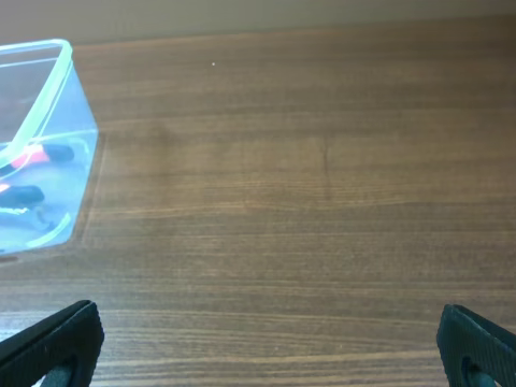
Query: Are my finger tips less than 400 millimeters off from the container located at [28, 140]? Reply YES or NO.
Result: YES
